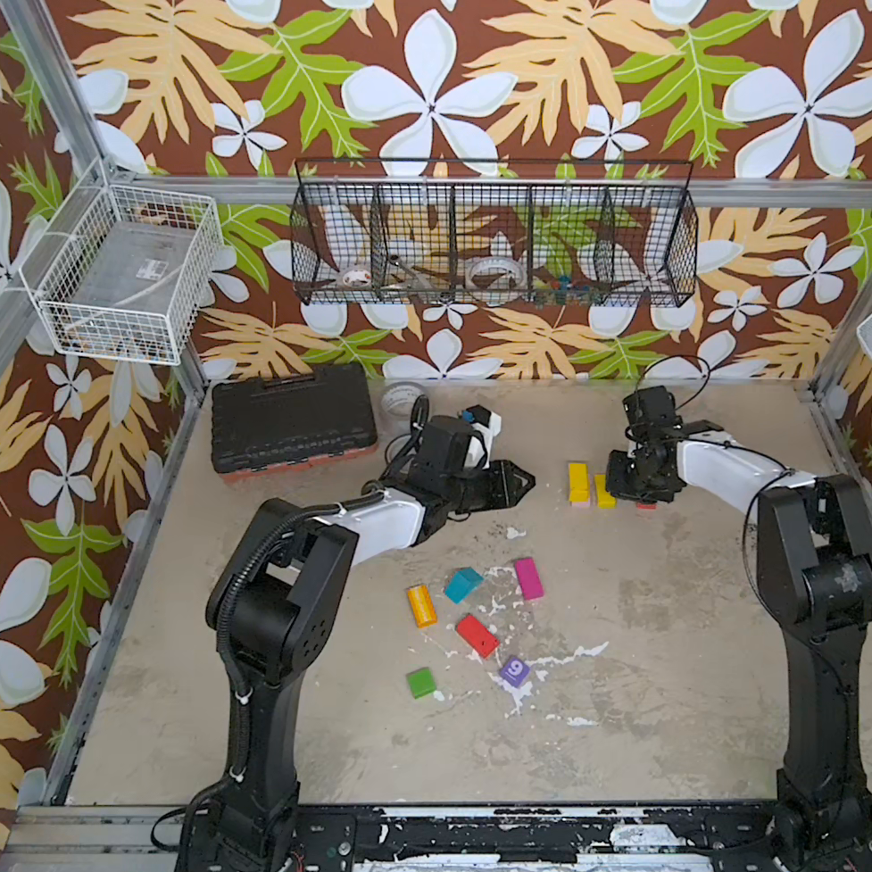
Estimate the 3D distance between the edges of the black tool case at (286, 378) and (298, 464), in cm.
18.0
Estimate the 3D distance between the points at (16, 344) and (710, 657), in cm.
95.3
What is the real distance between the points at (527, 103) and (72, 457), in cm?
77.6
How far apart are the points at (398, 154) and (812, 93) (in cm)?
55.9
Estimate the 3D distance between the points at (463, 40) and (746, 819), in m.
1.001
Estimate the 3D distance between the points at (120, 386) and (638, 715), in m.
0.901
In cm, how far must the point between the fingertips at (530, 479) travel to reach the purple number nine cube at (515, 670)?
27.2
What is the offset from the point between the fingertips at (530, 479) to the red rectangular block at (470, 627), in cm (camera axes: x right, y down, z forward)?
-8.9, 20.8, -4.5
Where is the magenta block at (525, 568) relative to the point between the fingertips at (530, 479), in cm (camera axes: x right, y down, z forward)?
-0.8, 13.2, 0.1
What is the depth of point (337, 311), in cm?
114.7
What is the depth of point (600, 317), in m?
1.156
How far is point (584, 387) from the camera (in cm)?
123.6
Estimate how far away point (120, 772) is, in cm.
81.6
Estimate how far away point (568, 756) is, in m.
0.823
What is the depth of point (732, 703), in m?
0.863
